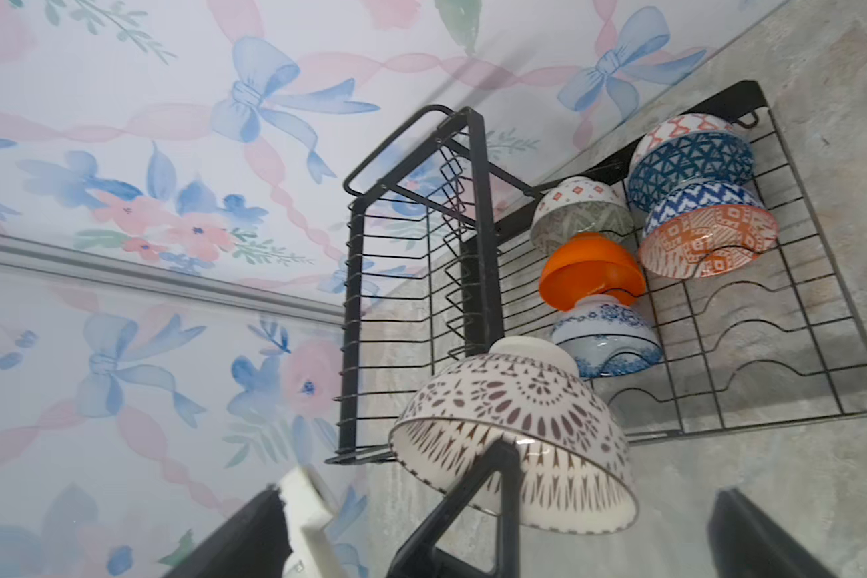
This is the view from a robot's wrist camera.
Of the plain orange bowl located at (593, 266) and the white lattice bowl located at (565, 494), which would the gripper's fingertips have to travel a shorter distance to reach? Answer: The white lattice bowl.
The rack located at (761, 333) is the goal; which way does the white lattice bowl located at (565, 494) move relative to the camera: farther or closer? Answer: Farther.
Toward which side of the frame must the plain orange bowl located at (593, 266) be moved to get to the rack located at (761, 333)? Say left or right. Answer: Right.
For reaching the rack located at (761, 333), does the white lattice bowl located at (565, 494) go up or down in the picture? Answer: Up.
